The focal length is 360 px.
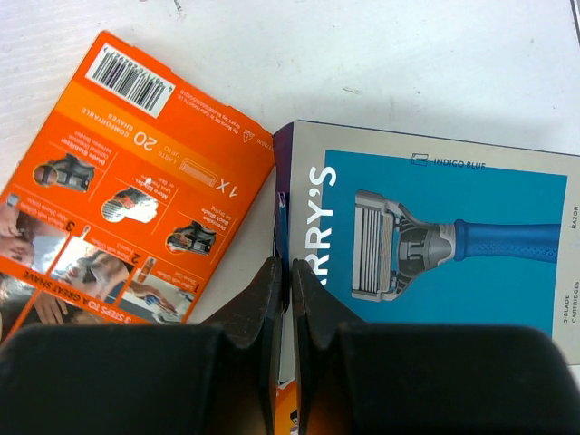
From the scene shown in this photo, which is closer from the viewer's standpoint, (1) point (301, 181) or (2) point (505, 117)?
(1) point (301, 181)

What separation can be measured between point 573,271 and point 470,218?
65mm

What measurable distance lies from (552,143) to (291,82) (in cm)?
19.4

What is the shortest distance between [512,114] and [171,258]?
239 millimetres

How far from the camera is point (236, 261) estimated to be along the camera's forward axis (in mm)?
200

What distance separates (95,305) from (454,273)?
0.548 feet

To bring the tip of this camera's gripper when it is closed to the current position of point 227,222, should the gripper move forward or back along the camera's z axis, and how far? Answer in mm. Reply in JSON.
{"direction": "forward", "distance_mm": 28}

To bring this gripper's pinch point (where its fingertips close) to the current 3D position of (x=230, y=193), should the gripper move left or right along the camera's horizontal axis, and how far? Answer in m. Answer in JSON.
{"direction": "left", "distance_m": 0.026}

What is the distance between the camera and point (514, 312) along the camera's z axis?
171 mm

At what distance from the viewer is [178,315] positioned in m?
0.175

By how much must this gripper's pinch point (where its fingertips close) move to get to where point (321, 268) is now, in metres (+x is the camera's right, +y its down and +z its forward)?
(0.017, 0.003, 0.002)

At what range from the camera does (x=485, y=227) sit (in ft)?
0.545

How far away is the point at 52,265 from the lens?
15.9 cm

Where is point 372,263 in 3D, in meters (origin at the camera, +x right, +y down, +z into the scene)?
(0.037, 0.021, 0.157)

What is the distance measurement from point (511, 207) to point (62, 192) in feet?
0.682

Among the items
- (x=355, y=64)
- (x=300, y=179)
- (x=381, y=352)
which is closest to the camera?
(x=381, y=352)

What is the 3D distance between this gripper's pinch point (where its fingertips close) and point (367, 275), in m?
0.039

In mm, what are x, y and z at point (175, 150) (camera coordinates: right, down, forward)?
(-54, -31, 169)

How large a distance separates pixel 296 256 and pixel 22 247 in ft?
0.399

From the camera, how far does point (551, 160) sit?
0.560 ft

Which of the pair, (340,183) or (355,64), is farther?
(355,64)

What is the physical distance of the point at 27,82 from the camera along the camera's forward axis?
17.4 centimetres

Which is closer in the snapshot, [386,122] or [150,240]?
[150,240]

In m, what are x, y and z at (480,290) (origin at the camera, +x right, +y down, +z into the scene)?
(0.091, 0.035, 0.167)

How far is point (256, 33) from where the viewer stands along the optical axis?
0.652 ft

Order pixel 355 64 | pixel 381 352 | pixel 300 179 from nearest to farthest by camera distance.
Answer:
pixel 381 352 < pixel 300 179 < pixel 355 64

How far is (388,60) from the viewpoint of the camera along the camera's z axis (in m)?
0.218
